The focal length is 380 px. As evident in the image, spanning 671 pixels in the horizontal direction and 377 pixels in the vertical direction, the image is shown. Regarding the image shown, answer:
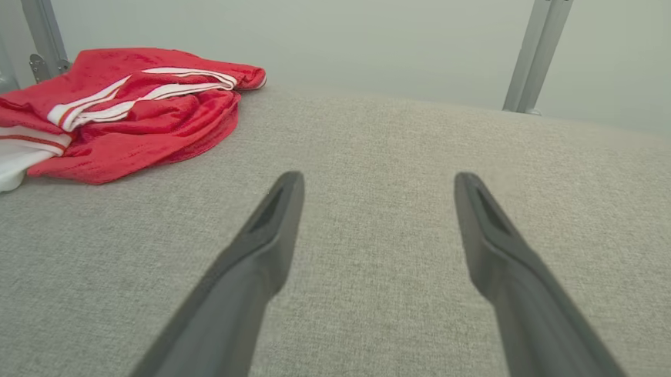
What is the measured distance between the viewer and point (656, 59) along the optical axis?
2.193 ft

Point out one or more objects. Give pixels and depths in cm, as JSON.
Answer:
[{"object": "jersey", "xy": [105, 114], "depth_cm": 34.1}]

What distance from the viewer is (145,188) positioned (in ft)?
0.969

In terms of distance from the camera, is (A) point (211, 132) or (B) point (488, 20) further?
(B) point (488, 20)

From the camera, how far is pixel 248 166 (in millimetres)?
319

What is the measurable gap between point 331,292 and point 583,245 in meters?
0.181

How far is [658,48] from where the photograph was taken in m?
0.657

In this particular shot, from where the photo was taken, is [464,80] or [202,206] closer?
[202,206]

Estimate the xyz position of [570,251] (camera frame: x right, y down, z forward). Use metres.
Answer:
(0.163, 0.044, 0.251)

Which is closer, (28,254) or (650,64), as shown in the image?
(28,254)

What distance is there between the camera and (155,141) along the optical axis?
0.313 meters

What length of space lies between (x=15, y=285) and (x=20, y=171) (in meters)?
0.110

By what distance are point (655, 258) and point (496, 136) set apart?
0.181 meters

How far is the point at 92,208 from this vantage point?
10.96 inches

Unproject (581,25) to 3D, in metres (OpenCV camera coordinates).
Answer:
(0.472, -0.313, 0.661)

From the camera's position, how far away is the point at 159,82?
0.388m

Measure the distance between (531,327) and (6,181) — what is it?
362 mm

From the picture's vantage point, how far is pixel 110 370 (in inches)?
7.62
